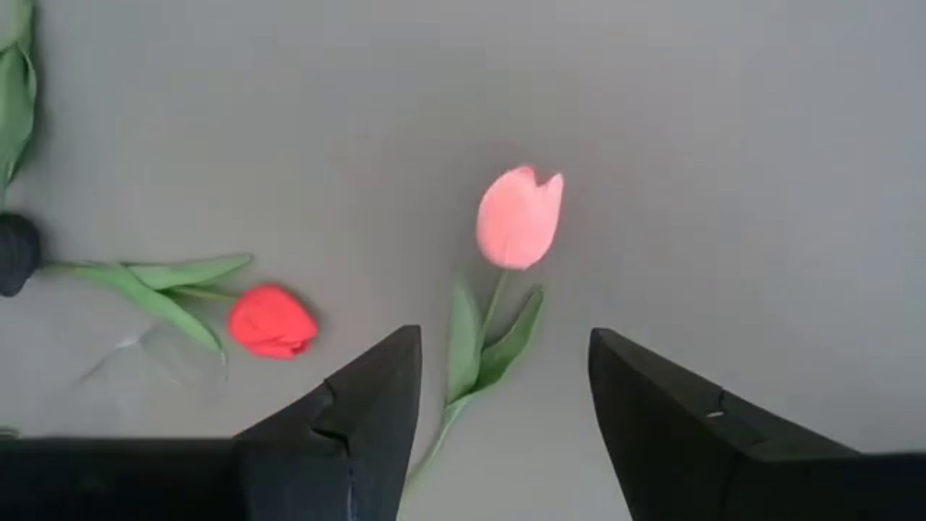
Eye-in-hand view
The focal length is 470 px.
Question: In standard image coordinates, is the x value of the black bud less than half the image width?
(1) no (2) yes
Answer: (2)

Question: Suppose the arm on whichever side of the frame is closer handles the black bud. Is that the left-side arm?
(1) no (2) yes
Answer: (2)

